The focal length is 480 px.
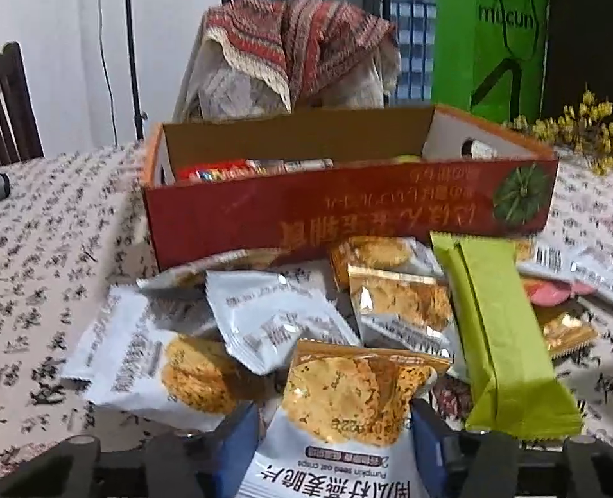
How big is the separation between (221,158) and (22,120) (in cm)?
85.9

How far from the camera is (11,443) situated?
19.3 centimetres

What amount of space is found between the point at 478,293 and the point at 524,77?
60.5cm

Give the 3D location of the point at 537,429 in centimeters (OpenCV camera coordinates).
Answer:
(10.3, 8.0, 18.6)

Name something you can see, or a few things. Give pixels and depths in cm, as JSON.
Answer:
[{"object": "long green bar", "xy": [504, 340], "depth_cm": 21.1}, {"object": "red cardboard box", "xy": [337, 219], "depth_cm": 33.7}]

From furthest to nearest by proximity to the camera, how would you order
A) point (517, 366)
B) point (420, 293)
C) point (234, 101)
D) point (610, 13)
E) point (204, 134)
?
point (234, 101)
point (610, 13)
point (204, 134)
point (420, 293)
point (517, 366)

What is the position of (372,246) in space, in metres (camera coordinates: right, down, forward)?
(0.043, -0.002, 0.313)

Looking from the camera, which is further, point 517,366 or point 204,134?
point 204,134

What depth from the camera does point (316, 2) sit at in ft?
4.002

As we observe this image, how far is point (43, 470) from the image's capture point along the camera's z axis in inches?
3.00

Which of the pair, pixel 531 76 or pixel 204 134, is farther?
pixel 531 76

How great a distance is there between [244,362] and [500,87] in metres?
0.660

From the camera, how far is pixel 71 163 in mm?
652

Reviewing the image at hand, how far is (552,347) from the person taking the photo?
233 mm

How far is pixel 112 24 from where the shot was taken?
1569mm

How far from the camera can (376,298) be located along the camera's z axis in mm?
265

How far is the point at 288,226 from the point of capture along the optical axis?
1.085 feet

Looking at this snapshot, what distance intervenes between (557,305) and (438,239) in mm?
87
